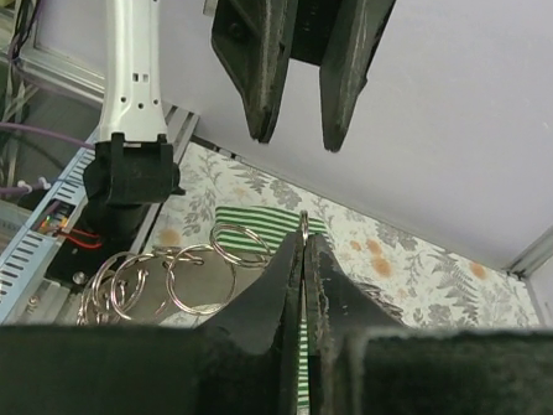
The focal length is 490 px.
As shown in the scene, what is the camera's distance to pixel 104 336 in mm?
35

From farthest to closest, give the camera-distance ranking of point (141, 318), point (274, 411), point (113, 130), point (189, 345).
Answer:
point (141, 318)
point (113, 130)
point (274, 411)
point (189, 345)

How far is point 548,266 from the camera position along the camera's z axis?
94.7 cm

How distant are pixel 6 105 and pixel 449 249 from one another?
2.570 feet

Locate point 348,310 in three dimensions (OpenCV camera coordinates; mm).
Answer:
(13, 18, 87)

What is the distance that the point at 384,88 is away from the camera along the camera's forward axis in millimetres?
781

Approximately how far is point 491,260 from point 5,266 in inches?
34.90

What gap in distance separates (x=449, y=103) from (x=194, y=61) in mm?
426

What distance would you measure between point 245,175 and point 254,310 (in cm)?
71.9

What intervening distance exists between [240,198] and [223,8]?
55.4cm

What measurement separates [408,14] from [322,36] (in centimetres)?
55.5

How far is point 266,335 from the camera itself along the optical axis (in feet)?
0.244

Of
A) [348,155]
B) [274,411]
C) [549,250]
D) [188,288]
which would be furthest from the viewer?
[549,250]

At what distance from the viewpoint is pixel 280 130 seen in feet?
2.826

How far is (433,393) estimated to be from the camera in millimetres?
31

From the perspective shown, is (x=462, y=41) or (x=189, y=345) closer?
(x=189, y=345)

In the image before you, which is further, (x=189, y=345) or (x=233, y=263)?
(x=233, y=263)

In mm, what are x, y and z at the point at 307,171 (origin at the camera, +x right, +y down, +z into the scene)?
(59, -68, 913)

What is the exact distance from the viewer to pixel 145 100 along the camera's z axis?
0.510 m

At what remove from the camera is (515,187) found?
879 mm

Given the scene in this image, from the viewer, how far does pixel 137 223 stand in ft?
1.983

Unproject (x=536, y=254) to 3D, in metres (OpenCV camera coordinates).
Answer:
(0.532, 0.097, 0.960)

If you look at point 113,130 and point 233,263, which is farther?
point 233,263
